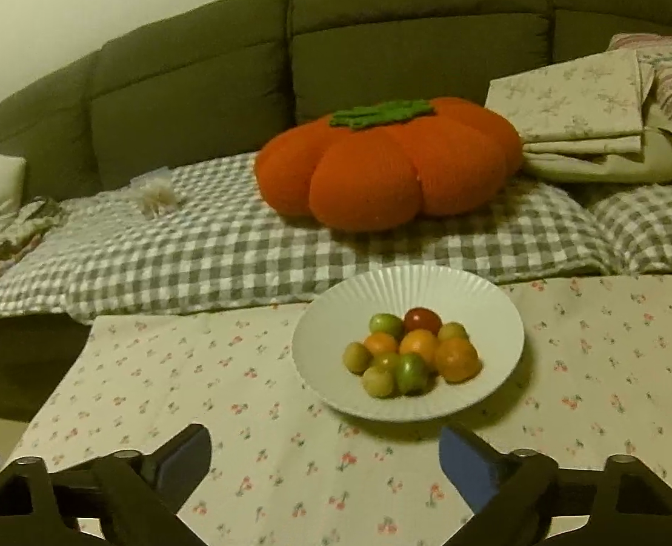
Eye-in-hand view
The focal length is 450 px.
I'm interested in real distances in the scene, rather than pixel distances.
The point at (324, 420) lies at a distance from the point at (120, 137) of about 1022 mm.
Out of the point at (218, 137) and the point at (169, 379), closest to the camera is the point at (169, 379).
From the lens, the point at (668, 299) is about 399 mm away.
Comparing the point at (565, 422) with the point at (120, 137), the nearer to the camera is the point at (565, 422).
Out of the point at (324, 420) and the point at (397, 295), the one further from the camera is the point at (397, 295).
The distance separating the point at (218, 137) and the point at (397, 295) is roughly 724 mm.
